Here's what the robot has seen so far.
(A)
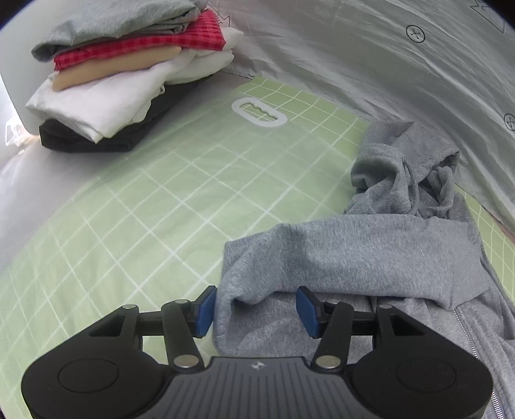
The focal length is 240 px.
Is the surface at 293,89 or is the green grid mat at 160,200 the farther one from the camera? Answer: The surface at 293,89
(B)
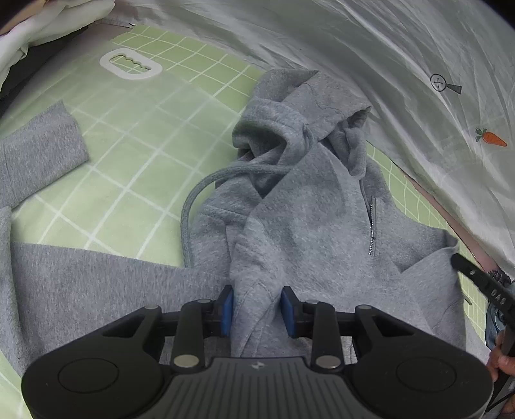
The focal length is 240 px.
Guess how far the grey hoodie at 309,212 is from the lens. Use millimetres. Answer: 160 mm
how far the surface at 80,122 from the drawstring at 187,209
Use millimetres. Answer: 146 mm
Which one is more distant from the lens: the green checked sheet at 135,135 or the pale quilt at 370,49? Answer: The pale quilt
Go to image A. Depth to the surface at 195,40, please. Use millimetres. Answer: 215 mm
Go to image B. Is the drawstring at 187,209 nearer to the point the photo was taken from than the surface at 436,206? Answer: Yes
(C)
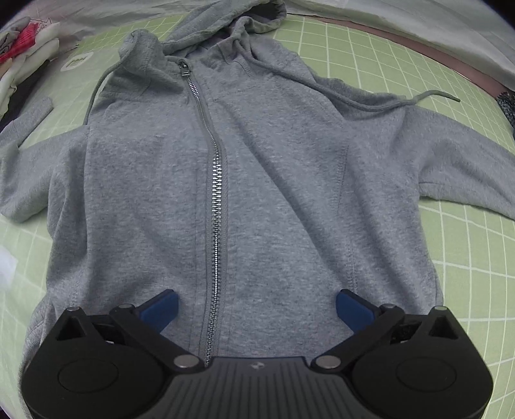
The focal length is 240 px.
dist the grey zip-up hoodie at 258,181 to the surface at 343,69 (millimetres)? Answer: 190 mm
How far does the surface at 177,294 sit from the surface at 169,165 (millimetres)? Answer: 81 mm
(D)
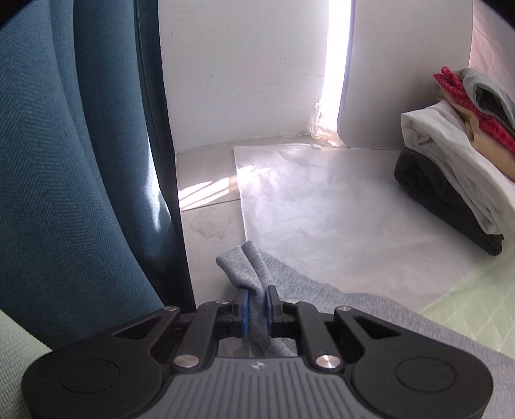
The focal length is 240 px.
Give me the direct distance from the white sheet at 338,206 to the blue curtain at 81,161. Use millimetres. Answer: 258 mm
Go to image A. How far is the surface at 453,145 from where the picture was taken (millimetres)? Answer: 255 mm
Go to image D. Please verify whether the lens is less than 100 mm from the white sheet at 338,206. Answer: No
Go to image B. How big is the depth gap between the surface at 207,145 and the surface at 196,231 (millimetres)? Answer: 44 mm
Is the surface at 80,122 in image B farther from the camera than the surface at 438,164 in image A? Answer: No
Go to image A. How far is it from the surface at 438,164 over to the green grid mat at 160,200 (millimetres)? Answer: 354 mm
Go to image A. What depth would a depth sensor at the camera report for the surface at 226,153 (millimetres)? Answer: 285 mm
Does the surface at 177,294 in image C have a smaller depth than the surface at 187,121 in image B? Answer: Yes
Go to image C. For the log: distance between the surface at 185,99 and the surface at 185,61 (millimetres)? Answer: 61 mm
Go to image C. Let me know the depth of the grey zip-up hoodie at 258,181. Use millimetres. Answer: 145 mm
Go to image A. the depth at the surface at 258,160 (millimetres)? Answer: 282 mm
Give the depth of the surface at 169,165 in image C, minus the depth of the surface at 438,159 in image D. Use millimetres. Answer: -101 mm
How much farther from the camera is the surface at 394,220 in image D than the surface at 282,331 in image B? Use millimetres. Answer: 132 mm
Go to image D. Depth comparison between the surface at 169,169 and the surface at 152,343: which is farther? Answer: The surface at 169,169
